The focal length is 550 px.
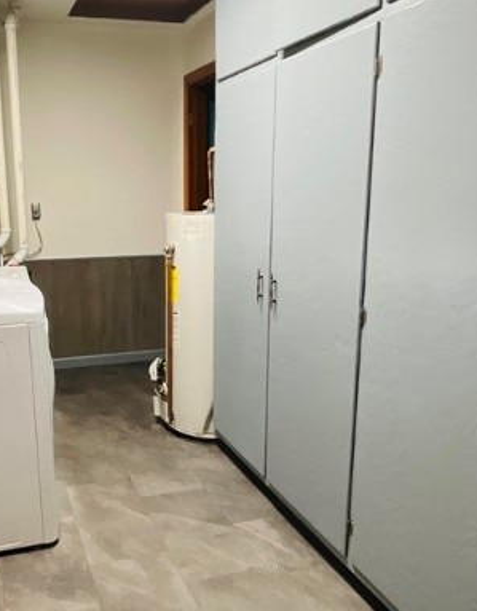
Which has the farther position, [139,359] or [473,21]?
[139,359]

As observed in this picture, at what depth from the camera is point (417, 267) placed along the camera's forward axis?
5.18 feet

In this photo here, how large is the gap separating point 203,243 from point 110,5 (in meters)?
1.89

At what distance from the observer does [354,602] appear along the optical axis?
1921mm

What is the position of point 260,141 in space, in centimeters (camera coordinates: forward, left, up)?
(227, -7, 66)

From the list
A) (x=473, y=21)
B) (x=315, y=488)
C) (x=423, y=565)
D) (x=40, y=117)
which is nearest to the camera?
(x=473, y=21)

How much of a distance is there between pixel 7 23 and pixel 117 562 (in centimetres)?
312

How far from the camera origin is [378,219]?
1.70 m

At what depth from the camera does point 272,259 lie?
2259 mm

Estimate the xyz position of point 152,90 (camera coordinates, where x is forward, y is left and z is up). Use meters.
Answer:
(3.98, 0.65, 1.58)

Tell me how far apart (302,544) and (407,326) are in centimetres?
106

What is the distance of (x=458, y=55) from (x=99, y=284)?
3094mm

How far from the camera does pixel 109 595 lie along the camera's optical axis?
6.00 ft

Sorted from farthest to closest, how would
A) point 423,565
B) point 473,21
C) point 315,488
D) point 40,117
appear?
1. point 40,117
2. point 315,488
3. point 423,565
4. point 473,21

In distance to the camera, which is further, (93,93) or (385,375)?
(93,93)

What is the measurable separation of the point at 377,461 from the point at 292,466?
523 mm

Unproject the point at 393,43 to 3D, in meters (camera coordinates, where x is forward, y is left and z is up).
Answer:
(1.58, -0.40, 0.71)

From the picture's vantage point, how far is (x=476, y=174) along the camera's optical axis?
1.38 metres

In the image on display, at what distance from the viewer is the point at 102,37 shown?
3763mm

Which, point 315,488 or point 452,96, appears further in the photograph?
point 315,488

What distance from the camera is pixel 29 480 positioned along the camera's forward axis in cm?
196

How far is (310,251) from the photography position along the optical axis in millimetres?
2019

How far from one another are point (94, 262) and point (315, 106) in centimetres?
248
